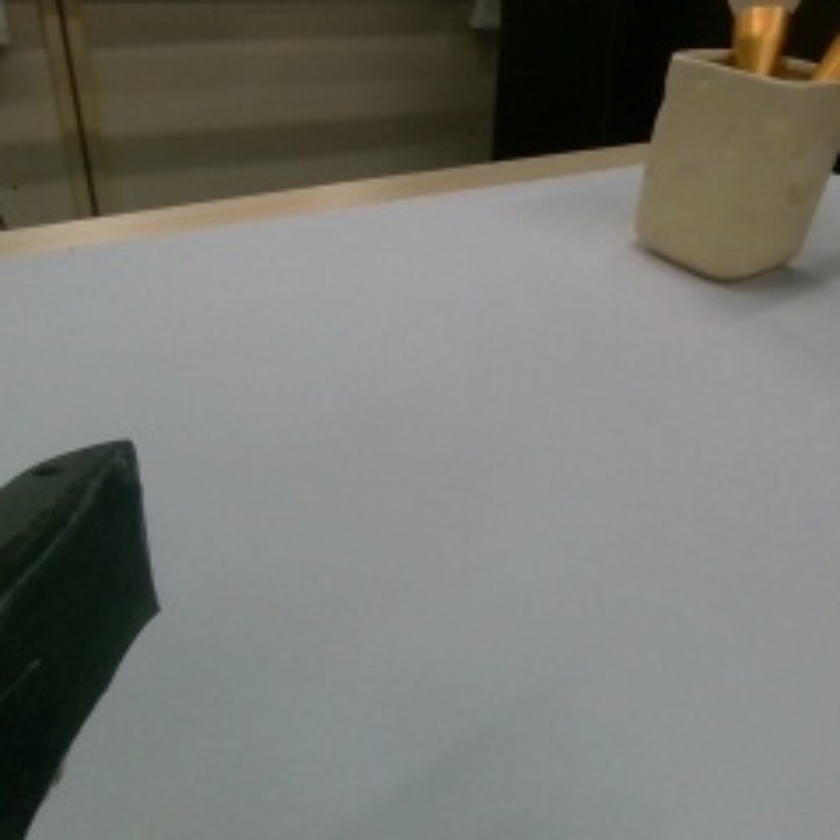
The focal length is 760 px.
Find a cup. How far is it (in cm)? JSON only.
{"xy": [740, 159], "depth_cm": 39.1}
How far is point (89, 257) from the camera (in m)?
0.394
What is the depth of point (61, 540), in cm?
7.1
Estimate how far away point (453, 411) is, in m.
0.303
